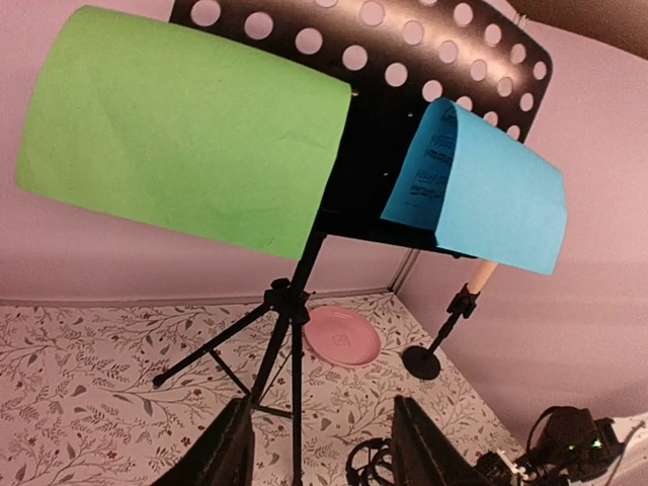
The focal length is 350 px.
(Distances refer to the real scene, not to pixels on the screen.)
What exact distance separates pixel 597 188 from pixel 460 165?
1.986ft

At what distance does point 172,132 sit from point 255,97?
2.23 inches

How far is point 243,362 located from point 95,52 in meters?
0.622

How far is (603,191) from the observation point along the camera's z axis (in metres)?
0.585

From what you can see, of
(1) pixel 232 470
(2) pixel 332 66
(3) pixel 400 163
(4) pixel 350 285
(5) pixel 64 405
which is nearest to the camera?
(1) pixel 232 470

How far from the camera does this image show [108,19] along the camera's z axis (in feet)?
0.536

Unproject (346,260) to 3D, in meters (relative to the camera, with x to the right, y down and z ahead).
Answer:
(0.071, 0.060, 0.950)

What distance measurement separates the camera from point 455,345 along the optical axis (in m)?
0.919

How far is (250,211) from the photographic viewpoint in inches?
8.73

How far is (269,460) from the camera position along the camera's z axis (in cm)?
49.7

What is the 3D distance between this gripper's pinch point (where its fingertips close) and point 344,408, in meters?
0.626

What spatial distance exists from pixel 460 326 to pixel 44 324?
103.2cm

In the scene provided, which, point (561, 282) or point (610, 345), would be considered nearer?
point (610, 345)

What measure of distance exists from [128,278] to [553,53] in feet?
3.789

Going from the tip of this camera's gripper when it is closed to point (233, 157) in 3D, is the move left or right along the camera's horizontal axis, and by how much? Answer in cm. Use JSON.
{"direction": "left", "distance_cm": 5.5}

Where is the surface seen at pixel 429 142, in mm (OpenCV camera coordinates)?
(110, -97, 328)

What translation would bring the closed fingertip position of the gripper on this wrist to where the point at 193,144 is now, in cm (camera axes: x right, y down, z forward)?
(-7.8, -11.0, 10.2)

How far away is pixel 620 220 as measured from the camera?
55.3cm

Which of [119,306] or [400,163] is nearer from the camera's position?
[400,163]

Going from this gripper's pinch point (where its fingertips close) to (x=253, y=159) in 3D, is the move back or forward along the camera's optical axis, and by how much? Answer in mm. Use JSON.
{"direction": "forward", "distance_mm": 119}

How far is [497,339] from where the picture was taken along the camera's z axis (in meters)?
0.806

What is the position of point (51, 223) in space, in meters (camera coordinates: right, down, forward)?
(-0.506, -0.029, 0.512)

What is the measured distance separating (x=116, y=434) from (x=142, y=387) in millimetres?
108

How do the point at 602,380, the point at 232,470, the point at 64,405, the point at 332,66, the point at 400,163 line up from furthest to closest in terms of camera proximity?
1. the point at 602,380
2. the point at 64,405
3. the point at 400,163
4. the point at 332,66
5. the point at 232,470

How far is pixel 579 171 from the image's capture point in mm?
635

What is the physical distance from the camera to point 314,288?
3.127 feet

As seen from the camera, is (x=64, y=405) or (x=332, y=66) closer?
(x=332, y=66)
